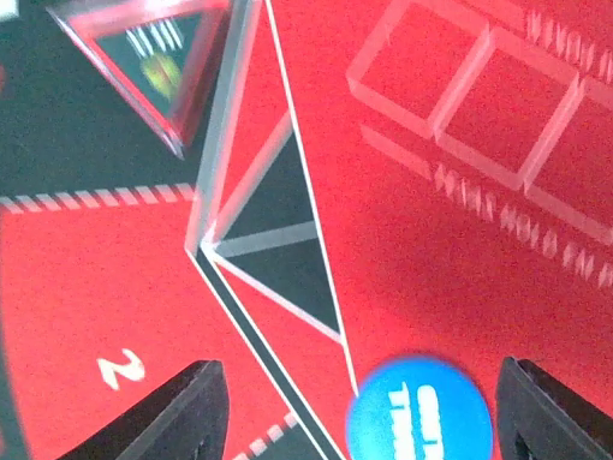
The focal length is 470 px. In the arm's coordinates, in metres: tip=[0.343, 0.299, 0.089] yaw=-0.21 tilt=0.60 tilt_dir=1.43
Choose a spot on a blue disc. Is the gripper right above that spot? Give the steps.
Blue disc: pixel (418, 429)
Where the gripper would land: (369, 348)
Offset right in the picture ≈ 0.017 m
Offset up in the picture ≈ -0.026 m
Picture right, in the arm's axes = (cos(yaw), sin(yaw)) = (cos(-0.21), sin(-0.21)) = (0.978, -0.208)
Picture up, in the arm's axes = (-sin(yaw), cos(yaw)) = (0.208, 0.978)
Move = offset right · picture right + offset up · picture up = 0.017 · (0.978, -0.208) + (-0.026) · (0.208, 0.978) = (0.011, -0.029) m
Goal = tip + move = (0.343, 0.299) + (0.011, -0.029) = (0.354, 0.270) m
Distance to move = √(0.011² + (-0.029)²) = 0.031 m
Lined up (within 0.02 m)? 0.031 ≥ 0.02, so no
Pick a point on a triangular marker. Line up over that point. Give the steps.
Triangular marker: pixel (152, 35)
Where the gripper would land: (369, 348)
Offset right in the picture ≈ -0.083 m
Offset up in the picture ≈ 0.118 m
Picture right, in the arm's axes = (cos(yaw), sin(yaw)) = (cos(-0.21), sin(-0.21)) = (0.978, -0.208)
Picture up, in the arm's axes = (-sin(yaw), cos(yaw)) = (0.208, 0.978)
Move = offset right · picture right + offset up · picture up = -0.083 · (0.978, -0.208) + 0.118 · (0.208, 0.978) = (-0.057, 0.133) m
Goal = tip + move = (0.343, 0.299) + (-0.057, 0.133) = (0.286, 0.432) m
Distance to move = √((-0.057)² + 0.133²) = 0.145 m
Lined up before the move (within 0.02 m)? 0.145 ≥ 0.02, so no
